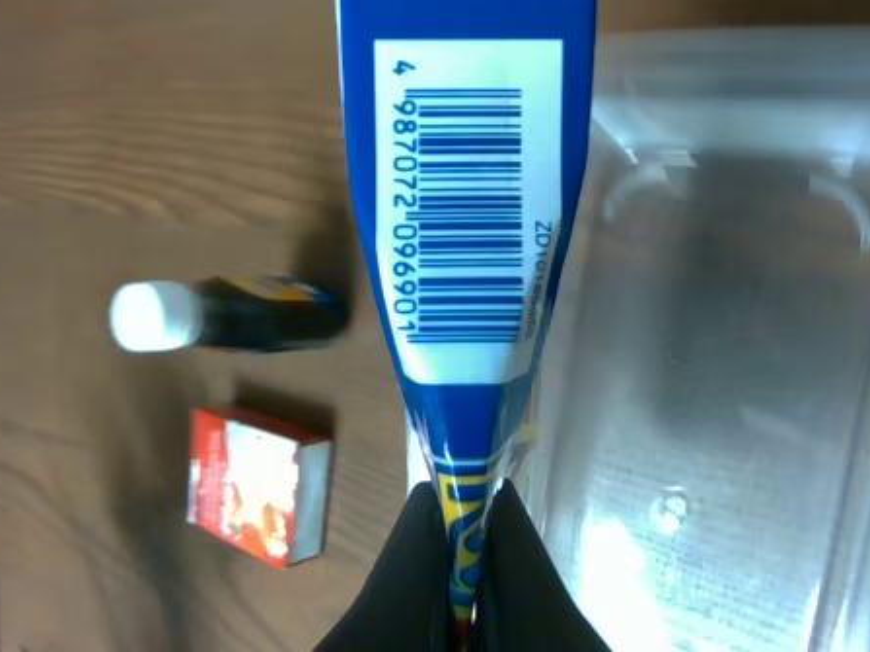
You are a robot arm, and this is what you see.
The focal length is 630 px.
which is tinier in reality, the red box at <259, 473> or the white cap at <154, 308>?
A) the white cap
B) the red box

A)

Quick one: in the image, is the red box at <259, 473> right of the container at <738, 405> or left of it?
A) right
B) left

B)

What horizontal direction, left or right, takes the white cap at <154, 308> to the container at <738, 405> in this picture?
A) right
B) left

A)

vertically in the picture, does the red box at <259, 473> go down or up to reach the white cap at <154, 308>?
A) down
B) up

B)

